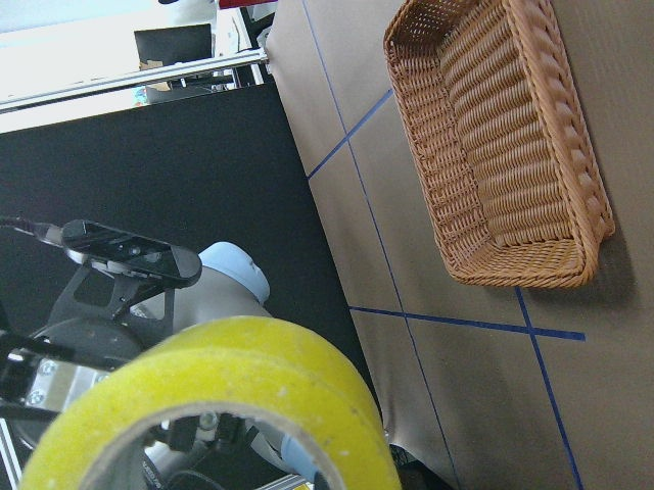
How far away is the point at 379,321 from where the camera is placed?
46.14 inches

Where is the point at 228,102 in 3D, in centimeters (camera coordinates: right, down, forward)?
(-29.5, -41.6, 139.4)

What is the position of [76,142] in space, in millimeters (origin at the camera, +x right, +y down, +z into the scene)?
(-680, -273, 1274)

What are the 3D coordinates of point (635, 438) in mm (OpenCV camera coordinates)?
(330, 210, 506)

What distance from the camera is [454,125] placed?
2.020ft

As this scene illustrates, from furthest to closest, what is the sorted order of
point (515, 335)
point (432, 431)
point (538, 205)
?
point (432, 431)
point (515, 335)
point (538, 205)

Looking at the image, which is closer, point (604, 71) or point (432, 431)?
point (604, 71)

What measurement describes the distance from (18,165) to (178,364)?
1.380 meters

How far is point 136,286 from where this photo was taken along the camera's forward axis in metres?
0.331

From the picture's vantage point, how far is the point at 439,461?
106.7cm

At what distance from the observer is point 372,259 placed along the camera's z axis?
3.578ft

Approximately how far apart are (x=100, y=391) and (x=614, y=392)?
0.557 metres

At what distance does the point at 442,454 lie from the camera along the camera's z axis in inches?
41.00

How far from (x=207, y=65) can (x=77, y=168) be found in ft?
1.498

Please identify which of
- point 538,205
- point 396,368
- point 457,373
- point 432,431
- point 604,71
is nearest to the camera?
point 604,71

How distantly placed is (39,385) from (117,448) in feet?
0.629

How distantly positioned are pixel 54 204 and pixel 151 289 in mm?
1092

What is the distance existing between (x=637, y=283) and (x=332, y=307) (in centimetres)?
101.0

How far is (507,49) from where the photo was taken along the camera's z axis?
495 mm

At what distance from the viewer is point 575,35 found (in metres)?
0.428

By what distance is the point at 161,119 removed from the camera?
134.0 cm

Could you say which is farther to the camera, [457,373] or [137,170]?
[137,170]

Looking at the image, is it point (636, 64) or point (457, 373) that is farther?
point (457, 373)
